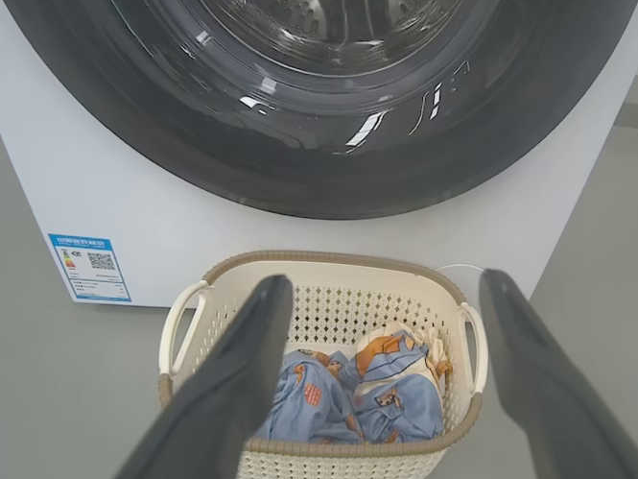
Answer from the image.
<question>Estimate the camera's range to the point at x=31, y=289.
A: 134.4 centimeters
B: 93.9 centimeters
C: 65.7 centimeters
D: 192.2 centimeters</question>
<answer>C</answer>
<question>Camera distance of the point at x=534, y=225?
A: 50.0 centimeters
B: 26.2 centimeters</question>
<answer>A</answer>
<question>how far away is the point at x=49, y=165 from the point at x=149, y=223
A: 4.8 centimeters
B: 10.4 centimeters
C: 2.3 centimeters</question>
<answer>B</answer>
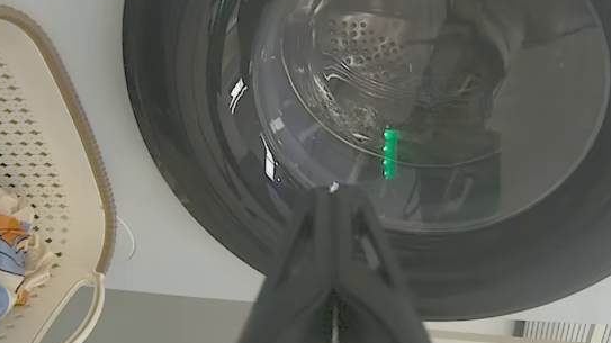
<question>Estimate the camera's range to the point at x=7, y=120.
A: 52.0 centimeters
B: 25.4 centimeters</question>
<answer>A</answer>
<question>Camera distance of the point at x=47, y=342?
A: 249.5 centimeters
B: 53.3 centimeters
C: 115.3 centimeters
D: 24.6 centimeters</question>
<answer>B</answer>
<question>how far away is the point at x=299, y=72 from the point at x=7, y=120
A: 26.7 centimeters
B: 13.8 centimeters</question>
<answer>A</answer>
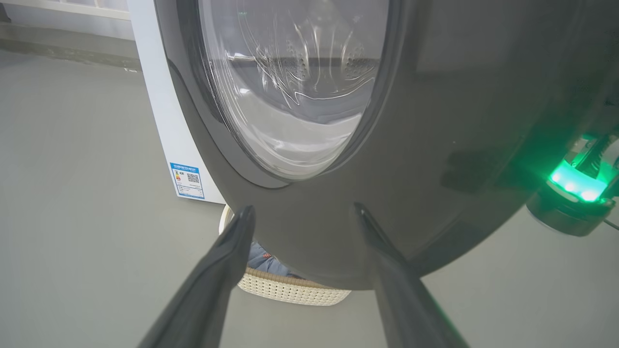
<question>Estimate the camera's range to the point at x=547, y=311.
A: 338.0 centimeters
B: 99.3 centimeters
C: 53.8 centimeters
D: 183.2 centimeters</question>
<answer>C</answer>
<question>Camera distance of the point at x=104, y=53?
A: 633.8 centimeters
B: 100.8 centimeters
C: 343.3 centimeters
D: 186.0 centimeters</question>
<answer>B</answer>
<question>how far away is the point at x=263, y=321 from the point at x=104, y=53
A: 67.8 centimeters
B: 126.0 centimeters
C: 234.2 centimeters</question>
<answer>B</answer>
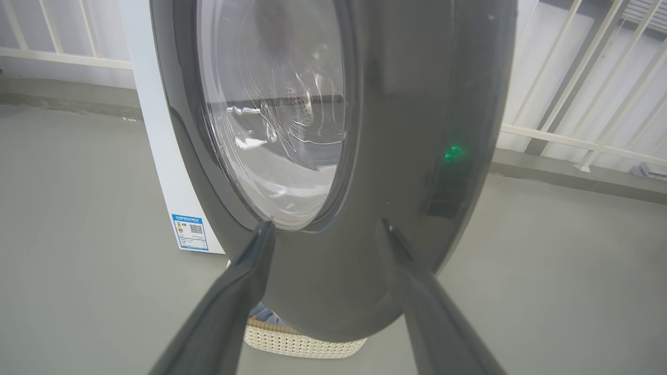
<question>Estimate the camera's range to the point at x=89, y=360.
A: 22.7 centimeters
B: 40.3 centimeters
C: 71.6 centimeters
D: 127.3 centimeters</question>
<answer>B</answer>
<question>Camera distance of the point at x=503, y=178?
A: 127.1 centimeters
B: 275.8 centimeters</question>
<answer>A</answer>
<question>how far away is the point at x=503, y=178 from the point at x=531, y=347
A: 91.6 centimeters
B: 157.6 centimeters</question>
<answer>A</answer>
